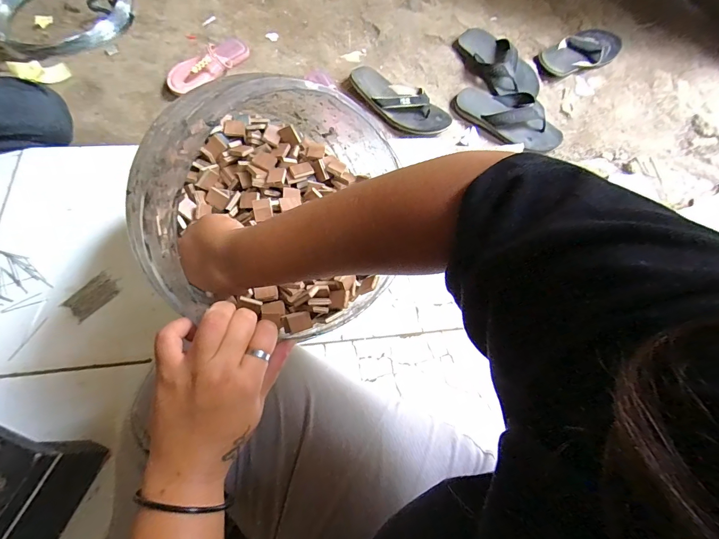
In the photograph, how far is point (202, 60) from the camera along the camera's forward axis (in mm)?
823

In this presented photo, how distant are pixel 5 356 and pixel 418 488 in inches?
22.31

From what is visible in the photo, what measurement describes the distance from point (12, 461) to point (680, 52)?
1524 mm

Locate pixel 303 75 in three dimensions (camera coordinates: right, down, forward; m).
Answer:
(-0.140, -0.484, 0.905)

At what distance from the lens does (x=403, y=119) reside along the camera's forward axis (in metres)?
0.83

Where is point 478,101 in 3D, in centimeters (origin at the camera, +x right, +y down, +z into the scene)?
(28.4, -40.1, 86.3)

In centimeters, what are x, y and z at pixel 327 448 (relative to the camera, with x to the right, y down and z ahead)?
(-2.8, 16.1, 32.5)

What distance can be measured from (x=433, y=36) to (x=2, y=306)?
1.07 m

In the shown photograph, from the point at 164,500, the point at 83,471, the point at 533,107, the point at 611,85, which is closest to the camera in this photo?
the point at 164,500

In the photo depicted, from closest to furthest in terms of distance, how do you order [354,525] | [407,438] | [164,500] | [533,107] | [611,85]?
1. [164,500]
2. [354,525]
3. [407,438]
4. [533,107]
5. [611,85]

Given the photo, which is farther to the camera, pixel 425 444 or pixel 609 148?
pixel 609 148

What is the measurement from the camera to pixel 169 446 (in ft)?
0.79

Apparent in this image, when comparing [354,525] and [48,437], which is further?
[48,437]

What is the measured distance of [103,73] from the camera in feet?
2.75

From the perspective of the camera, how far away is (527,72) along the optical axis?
2.894ft

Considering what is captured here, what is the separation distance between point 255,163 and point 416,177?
27.5cm

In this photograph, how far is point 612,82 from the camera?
0.96 m

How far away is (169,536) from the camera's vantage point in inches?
8.76

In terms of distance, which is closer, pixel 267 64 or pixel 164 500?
pixel 164 500

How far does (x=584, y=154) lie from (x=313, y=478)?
3.057 feet

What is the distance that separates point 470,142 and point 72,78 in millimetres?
929

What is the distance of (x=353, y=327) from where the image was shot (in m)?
0.57

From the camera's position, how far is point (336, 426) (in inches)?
13.19
